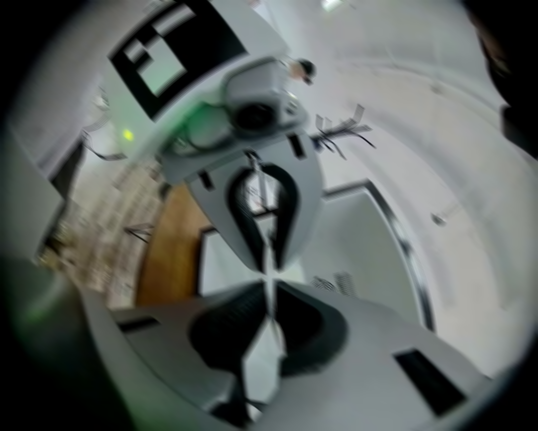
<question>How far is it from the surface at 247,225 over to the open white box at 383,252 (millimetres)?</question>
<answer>Approximately 293 mm.</answer>
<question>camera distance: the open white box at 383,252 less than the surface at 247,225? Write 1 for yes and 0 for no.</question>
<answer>0</answer>
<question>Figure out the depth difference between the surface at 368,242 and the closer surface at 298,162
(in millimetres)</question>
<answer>by 177 mm</answer>
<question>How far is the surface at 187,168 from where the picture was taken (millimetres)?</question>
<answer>It's about 88 mm away.</answer>
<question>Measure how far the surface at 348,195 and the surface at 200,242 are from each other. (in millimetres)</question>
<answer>That's roughly 402 mm.</answer>
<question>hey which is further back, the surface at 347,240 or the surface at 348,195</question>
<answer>The surface at 347,240 is farther.</answer>
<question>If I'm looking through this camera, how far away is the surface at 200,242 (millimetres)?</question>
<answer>Looks like 333 mm.</answer>
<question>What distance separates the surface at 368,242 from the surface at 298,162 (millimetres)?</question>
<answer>Estimated: 308 mm.</answer>
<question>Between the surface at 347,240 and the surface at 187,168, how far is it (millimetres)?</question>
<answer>About 451 mm, straight-line.</answer>
